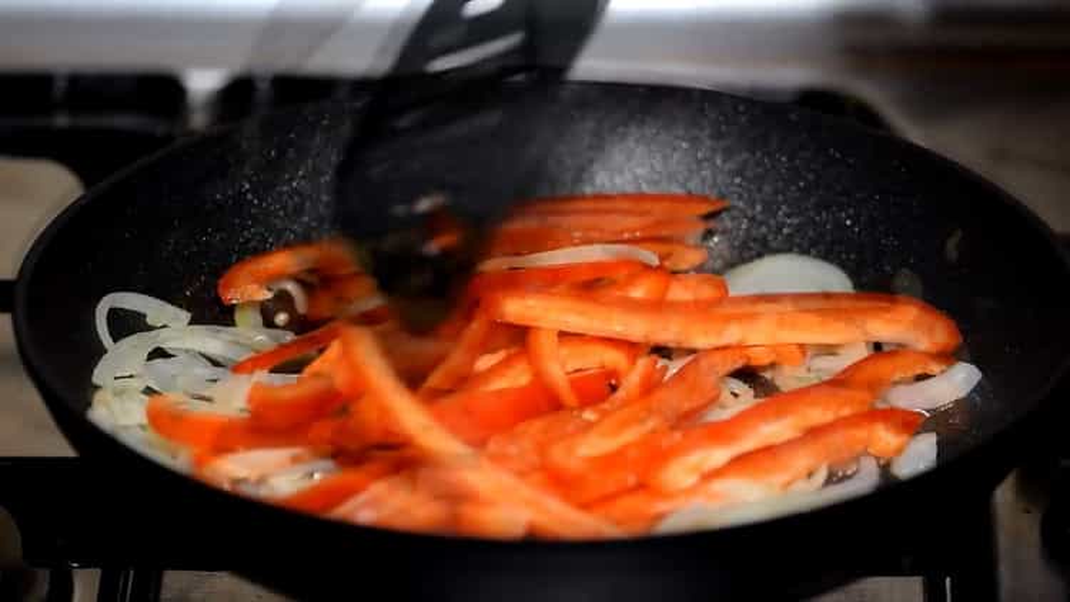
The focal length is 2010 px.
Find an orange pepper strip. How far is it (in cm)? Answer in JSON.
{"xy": [736, 321], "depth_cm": 47.7}
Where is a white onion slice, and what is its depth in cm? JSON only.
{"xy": [773, 502], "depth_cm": 43.0}
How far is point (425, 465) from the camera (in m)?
0.42
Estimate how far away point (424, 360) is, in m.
0.45
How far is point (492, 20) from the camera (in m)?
0.49
